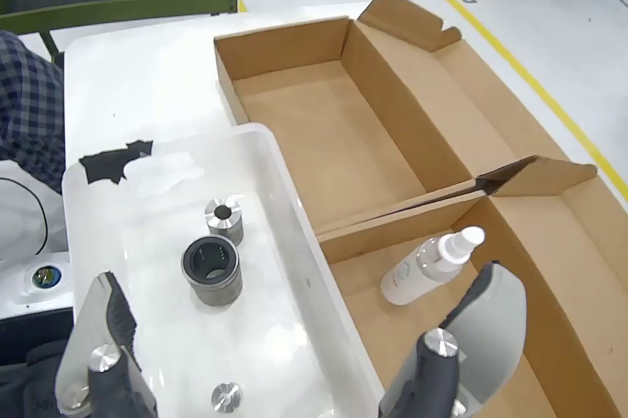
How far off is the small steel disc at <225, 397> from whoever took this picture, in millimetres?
About 253 millimetres.
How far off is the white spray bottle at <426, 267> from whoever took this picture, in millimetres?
About 251 millimetres.
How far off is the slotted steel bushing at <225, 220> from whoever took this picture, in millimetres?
About 309 millimetres.
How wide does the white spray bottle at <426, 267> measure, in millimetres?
Maybe 40 millimetres.
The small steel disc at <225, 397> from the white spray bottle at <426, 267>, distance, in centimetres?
Best guess: 20.1 centimetres.
